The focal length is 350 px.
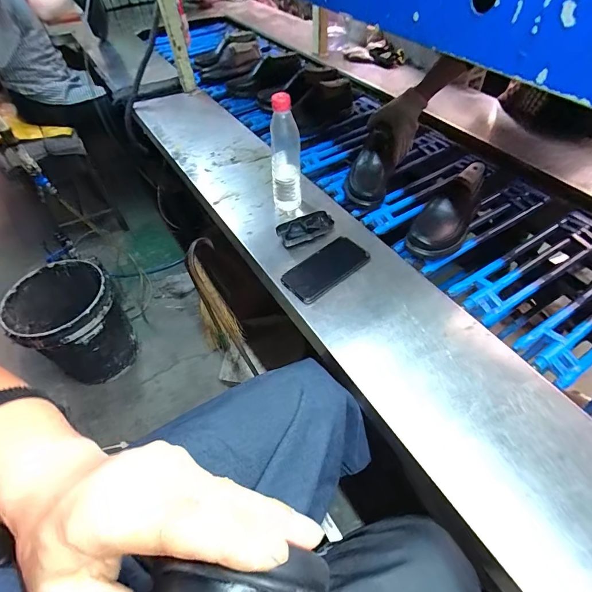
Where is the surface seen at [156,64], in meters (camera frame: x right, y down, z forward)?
(-0.529, -0.877, 1.343)

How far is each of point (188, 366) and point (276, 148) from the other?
3.143 feet

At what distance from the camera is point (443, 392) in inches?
20.02

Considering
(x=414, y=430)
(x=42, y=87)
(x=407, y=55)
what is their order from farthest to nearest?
(x=42, y=87)
(x=407, y=55)
(x=414, y=430)

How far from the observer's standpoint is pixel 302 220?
720 millimetres

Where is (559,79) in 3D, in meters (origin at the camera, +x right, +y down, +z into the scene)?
(0.243, -0.200, 0.327)

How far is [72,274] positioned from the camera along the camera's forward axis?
1.25 metres

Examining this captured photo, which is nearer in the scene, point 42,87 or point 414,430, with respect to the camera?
point 414,430

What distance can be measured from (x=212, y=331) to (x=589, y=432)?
3.902ft

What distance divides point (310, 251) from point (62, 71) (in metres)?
1.55

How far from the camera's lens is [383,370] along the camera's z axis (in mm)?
535

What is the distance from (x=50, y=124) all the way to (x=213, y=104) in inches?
34.66

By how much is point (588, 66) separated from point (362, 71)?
121.0 cm

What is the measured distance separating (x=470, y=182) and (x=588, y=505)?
56.0 centimetres

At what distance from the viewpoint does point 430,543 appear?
0.38 meters

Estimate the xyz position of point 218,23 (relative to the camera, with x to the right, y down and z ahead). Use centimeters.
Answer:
(-40.0, -140.2, 182.6)

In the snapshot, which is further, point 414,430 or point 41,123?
point 41,123

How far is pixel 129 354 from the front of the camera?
128.8 cm

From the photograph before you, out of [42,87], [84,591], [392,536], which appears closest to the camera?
[84,591]

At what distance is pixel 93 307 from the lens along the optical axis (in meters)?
1.12

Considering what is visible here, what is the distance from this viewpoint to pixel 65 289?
125.3cm

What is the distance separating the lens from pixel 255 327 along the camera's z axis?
4.477 feet

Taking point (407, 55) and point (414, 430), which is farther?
point (407, 55)
